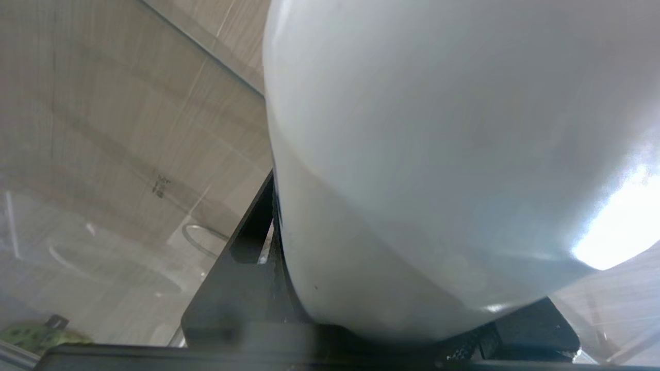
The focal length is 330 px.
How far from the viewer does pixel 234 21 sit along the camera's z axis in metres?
0.594

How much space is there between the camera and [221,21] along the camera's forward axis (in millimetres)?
598

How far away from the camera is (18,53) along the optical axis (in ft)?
2.428

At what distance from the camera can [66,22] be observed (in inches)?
25.20
